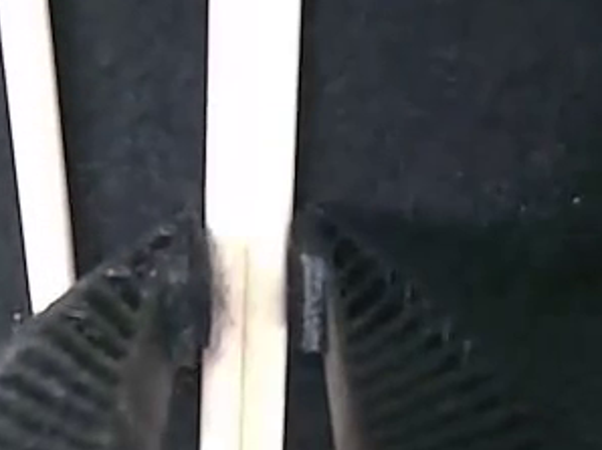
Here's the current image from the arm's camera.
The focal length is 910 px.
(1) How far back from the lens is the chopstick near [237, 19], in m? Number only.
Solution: 0.112
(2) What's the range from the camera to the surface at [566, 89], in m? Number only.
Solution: 0.118
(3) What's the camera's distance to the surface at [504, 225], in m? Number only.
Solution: 0.123
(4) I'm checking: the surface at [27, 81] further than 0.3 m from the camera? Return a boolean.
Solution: False
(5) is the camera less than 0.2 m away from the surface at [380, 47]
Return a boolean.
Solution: True
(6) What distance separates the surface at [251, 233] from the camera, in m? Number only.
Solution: 0.120
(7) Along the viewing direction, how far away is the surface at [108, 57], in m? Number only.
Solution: 0.113
